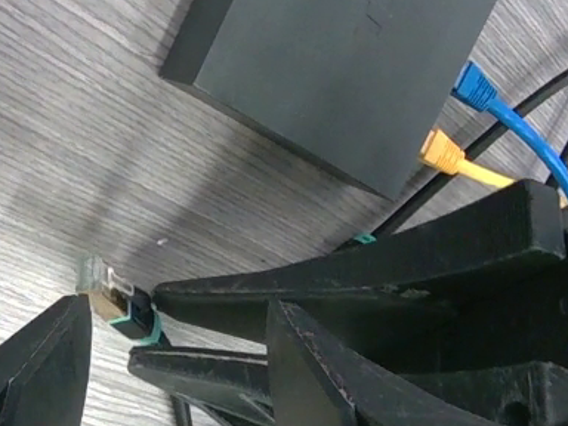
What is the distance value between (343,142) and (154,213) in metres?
0.070

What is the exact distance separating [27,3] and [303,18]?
0.273 feet

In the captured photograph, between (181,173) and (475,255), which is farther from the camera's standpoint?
(181,173)

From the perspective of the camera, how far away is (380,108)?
0.758 ft

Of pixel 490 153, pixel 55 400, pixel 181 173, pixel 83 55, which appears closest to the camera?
pixel 55 400

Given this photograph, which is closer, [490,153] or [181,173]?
[181,173]

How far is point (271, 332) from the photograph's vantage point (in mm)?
137

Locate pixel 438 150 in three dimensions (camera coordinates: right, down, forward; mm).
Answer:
(60, -25, 267)

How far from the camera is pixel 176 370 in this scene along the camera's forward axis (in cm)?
18.5

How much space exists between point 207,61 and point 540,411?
4.85 inches

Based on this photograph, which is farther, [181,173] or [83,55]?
[181,173]

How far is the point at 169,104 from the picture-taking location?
0.692 feet

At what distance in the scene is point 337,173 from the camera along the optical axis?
23.9 cm

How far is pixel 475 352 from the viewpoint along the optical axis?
0.180m

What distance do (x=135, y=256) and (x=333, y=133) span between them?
0.080 metres

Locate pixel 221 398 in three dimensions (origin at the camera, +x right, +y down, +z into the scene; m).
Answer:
(-0.019, 0.056, 0.190)

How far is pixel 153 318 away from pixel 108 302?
1.9cm

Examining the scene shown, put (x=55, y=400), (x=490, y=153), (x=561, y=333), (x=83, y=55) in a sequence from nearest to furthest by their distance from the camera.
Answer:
(x=55, y=400), (x=561, y=333), (x=83, y=55), (x=490, y=153)

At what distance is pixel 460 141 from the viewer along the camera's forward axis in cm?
29.9

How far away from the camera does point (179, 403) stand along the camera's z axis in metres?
0.247

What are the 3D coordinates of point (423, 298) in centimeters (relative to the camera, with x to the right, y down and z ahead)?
(3.7, 2.4, 18.3)

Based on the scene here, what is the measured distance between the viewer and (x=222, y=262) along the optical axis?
0.242 metres

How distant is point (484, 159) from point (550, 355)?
16.6cm
